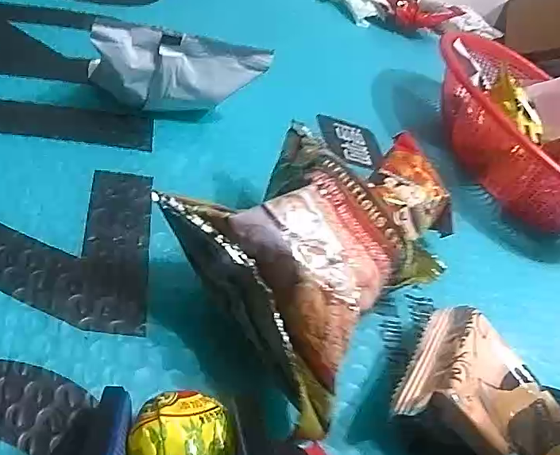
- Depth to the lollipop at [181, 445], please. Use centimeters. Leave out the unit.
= 9.7
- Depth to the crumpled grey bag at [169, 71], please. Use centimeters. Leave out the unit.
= 19.2
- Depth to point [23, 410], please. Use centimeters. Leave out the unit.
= 11.2
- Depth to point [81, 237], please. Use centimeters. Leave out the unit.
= 15.6
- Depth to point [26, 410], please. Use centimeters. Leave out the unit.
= 11.2
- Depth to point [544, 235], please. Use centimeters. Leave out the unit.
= 30.2
